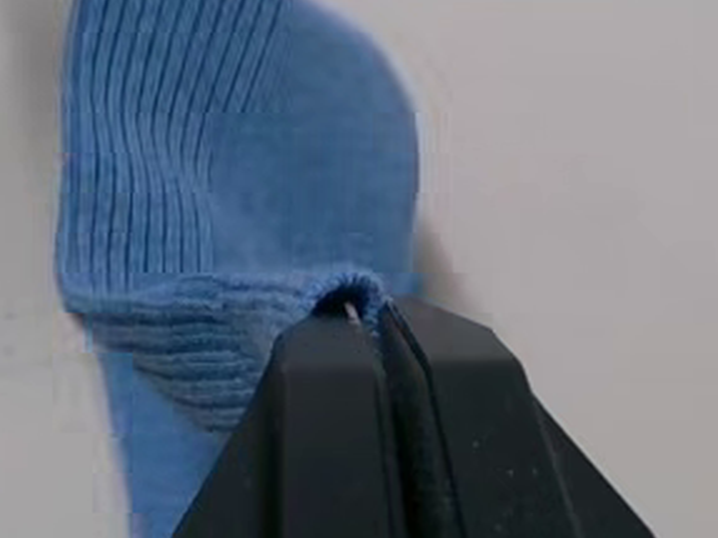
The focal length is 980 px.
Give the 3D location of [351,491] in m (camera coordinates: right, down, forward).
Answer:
(-0.001, 0.015, 0.065)

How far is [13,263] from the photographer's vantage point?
269 millimetres

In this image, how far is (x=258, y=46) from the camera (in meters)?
0.172

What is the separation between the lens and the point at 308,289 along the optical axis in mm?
113

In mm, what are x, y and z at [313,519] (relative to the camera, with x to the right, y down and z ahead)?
(-3, 16, 63)

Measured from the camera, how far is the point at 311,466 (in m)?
0.066

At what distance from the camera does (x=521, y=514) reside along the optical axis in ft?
0.214

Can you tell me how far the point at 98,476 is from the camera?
229mm

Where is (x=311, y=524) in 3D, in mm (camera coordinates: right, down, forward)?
(-3, 16, 63)

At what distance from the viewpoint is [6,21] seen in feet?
1.086

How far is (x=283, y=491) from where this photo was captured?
0.211ft

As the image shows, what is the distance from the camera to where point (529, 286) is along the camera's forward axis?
27.0 centimetres
